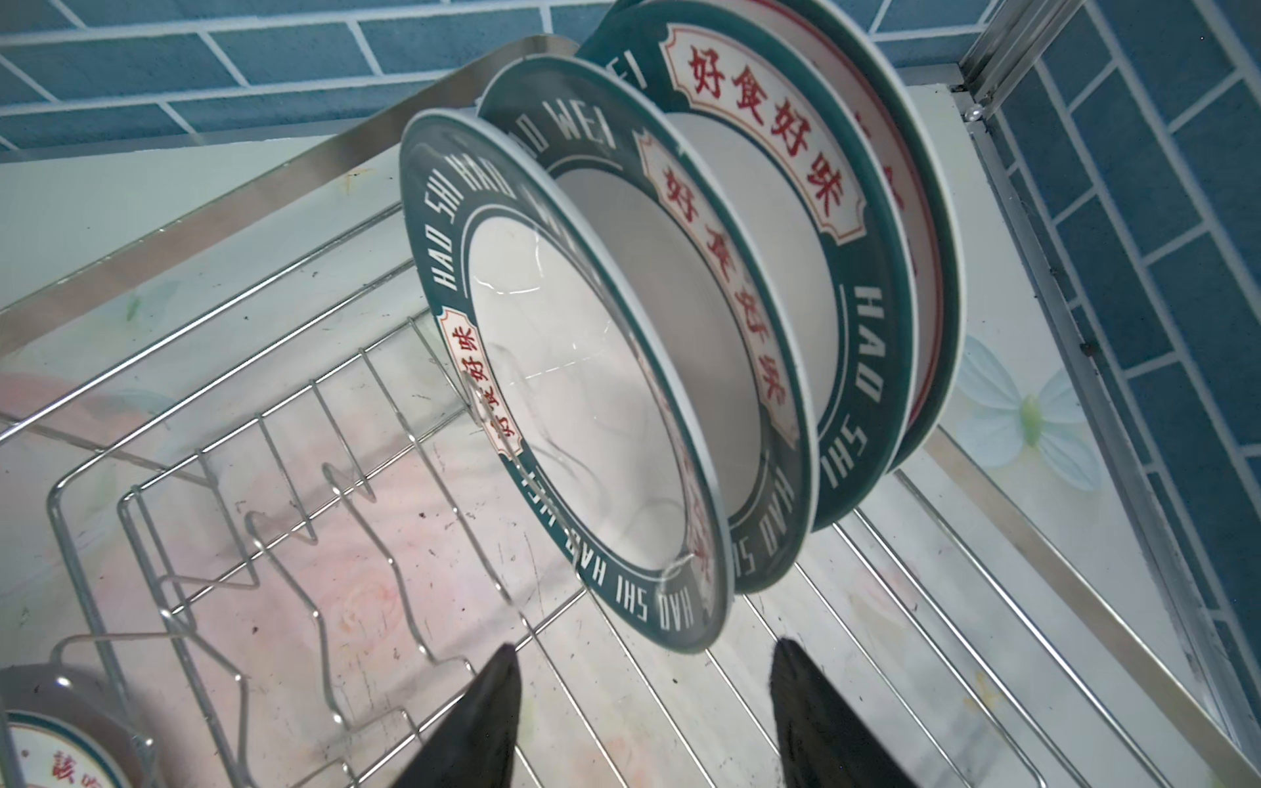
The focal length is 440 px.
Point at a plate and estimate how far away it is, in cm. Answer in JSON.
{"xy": [597, 135], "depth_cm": 10.7}
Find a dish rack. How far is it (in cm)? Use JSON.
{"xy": [304, 565], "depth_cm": 23.7}
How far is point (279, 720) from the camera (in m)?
0.218
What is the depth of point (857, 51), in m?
0.094
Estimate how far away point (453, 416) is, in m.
0.260
